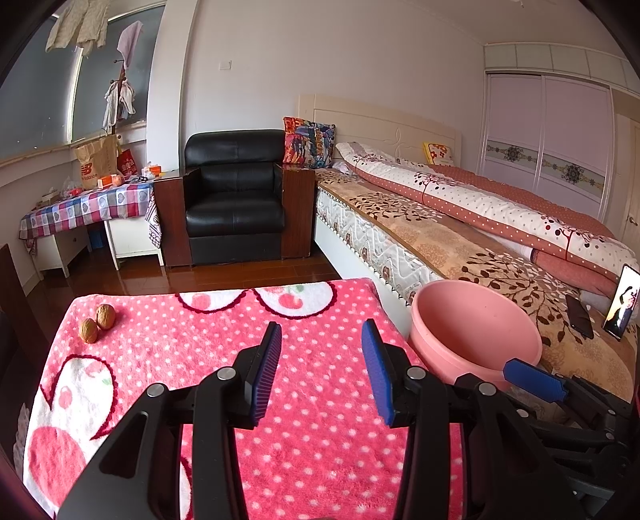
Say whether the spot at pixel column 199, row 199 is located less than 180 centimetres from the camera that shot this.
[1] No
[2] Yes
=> 2
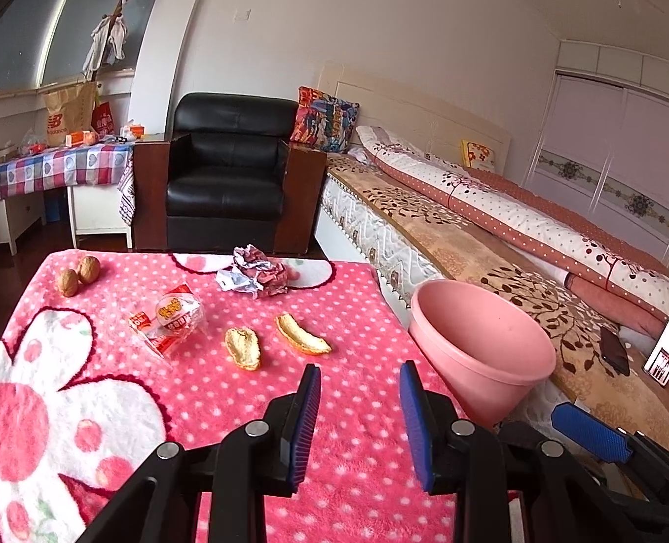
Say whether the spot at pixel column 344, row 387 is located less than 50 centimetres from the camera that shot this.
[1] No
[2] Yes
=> 2
